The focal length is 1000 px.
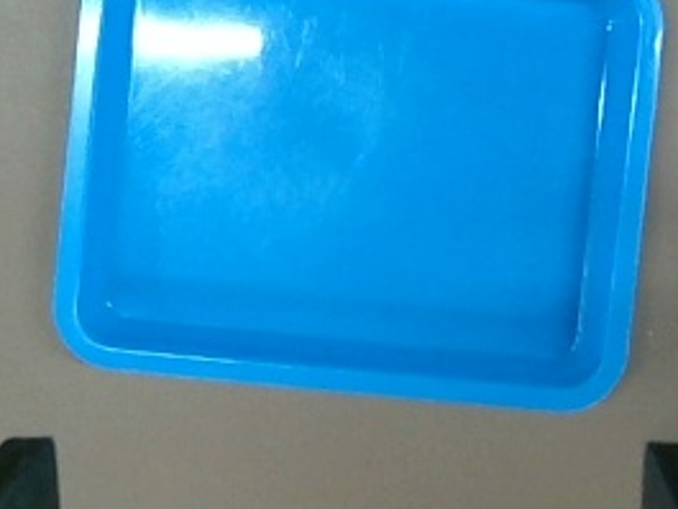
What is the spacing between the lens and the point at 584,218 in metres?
0.600

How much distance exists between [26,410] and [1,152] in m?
0.157

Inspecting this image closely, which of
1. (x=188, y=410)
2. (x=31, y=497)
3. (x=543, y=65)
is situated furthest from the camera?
(x=188, y=410)

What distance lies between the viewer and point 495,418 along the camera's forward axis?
0.622 meters

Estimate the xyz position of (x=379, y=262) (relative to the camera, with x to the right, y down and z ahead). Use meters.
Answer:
(0.026, 0.004, 0.608)

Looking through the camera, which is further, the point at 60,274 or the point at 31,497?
the point at 60,274

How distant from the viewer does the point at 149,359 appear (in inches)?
23.24

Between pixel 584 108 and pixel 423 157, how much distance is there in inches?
4.04

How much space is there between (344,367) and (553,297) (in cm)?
13.4

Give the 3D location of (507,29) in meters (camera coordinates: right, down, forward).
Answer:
(0.102, -0.136, 0.583)

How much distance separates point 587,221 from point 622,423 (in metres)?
0.128

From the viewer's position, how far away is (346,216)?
604 mm

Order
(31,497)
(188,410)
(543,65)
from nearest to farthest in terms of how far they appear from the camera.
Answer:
(31,497) → (543,65) → (188,410)

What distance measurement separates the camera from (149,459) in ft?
2.073

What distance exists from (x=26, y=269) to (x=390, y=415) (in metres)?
0.236

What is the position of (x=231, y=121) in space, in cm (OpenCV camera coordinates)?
(-6.4, -8.0, 59.6)

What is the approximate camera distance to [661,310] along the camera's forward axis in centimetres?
60.9

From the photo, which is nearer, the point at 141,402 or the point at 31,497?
the point at 31,497

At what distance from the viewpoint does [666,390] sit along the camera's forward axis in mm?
617

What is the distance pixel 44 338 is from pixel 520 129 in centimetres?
31.4

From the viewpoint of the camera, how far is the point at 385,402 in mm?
622

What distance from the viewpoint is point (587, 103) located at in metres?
0.589

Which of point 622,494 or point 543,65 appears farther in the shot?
point 622,494
